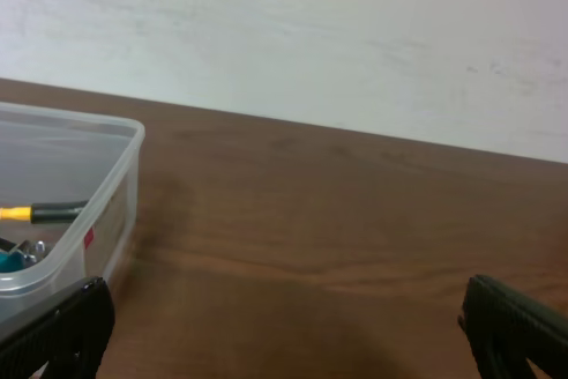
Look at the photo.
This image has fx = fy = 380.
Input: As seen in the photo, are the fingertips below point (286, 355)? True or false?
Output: false
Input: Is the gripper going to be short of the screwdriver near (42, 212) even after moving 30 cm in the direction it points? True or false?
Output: false
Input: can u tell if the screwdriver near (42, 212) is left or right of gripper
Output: left
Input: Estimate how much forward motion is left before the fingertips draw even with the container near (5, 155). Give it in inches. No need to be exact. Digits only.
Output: 9
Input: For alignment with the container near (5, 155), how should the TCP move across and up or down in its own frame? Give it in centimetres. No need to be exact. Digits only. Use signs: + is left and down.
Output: (+25, +5)
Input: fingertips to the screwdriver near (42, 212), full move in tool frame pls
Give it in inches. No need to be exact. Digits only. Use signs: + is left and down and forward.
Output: (+8, +4, +8)
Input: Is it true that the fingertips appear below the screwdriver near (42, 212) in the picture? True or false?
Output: true
